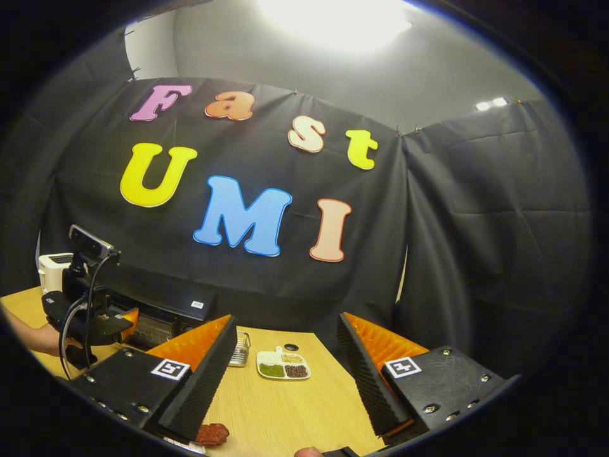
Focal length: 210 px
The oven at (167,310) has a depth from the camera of 0.340 meters.
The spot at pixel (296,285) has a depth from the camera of 0.781 meters.
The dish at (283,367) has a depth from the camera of 0.444 meters.
